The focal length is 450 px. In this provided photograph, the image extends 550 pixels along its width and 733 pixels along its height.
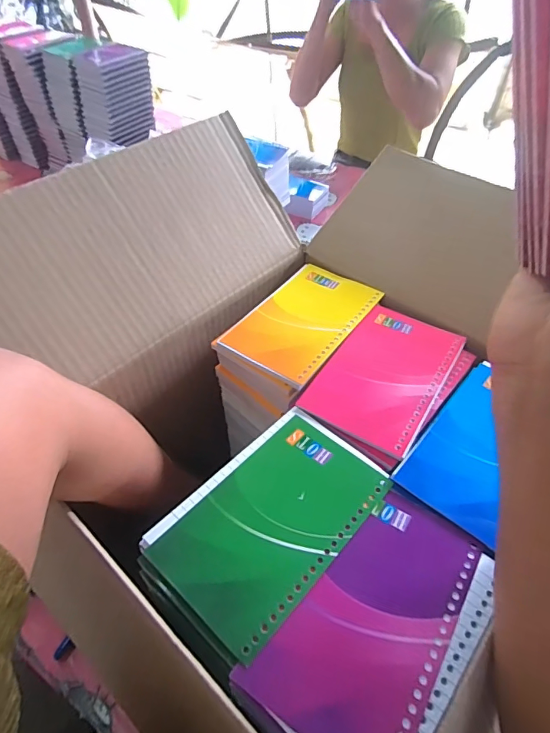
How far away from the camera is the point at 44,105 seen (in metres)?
1.040

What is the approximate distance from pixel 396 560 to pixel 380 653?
0.047 metres

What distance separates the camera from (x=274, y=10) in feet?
5.562

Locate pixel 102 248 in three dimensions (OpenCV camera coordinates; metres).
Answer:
(-0.131, -0.089, 0.339)

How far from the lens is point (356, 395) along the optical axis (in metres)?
0.328

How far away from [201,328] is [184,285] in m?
0.039

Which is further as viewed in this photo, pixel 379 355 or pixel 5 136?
pixel 5 136

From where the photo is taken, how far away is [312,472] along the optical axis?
0.930 feet

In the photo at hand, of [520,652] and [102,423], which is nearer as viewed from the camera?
[520,652]

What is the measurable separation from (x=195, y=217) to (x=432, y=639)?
0.341 meters

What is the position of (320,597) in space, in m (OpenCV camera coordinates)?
(0.023, 0.120, 0.232)

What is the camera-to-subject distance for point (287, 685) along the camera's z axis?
0.207 meters

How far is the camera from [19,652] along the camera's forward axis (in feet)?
1.506

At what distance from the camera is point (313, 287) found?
15.97 inches

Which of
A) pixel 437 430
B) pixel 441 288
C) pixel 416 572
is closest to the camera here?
pixel 416 572

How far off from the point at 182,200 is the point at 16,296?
0.155 metres

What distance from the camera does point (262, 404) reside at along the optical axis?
0.356 m

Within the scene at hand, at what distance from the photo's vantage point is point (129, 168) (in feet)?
1.175

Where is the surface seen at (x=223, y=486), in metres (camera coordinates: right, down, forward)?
(-0.032, 0.074, 0.276)

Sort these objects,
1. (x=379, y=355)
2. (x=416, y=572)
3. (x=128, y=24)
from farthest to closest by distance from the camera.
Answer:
(x=128, y=24) > (x=379, y=355) > (x=416, y=572)

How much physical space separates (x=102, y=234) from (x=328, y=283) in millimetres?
195

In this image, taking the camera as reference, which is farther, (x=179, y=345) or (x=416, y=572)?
(x=179, y=345)

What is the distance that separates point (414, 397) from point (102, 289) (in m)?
0.244
